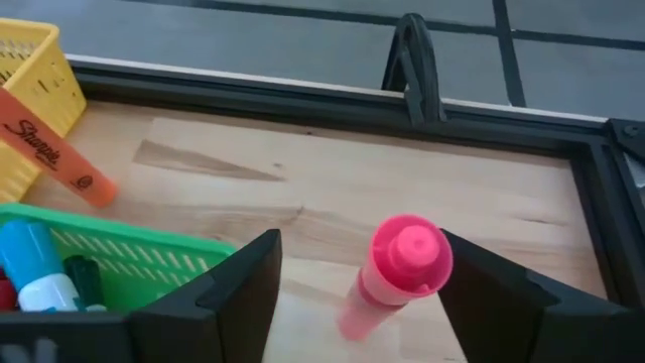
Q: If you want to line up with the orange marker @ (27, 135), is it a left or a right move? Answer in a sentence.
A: Relative to my fingers, the orange marker @ (27, 135) is on my left.
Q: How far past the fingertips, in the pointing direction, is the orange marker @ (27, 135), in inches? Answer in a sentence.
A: Moving straight along its axis, the tool tip reaches the level of the orange marker @ (27, 135) after 1.9 in.
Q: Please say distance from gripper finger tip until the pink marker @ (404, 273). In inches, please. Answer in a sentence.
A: The pink marker @ (404, 273) is located 1.6 in from the end effector's fingertips.
